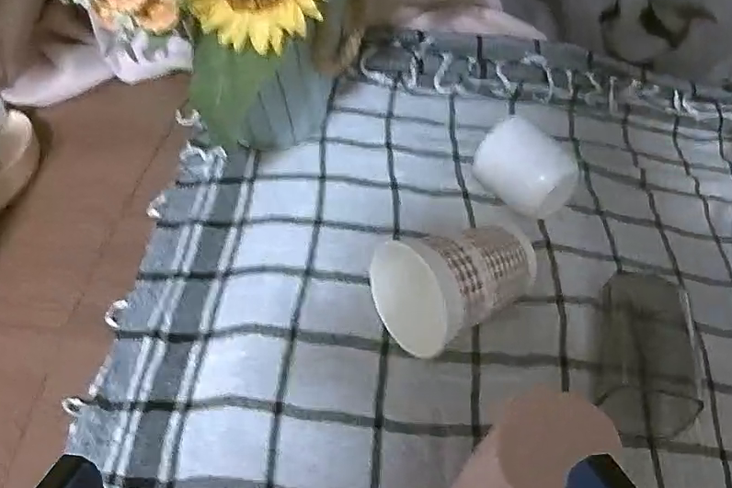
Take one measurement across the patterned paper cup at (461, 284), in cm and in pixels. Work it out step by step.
Actual size ≈ 11.0 cm
Edge pixels: (376, 309), (537, 263)
Size in the image = sqrt((537 - 376)^2 + (309 - 263)^2) = 167 px
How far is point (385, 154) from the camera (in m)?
0.485
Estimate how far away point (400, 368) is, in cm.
35.4
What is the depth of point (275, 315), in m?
0.380
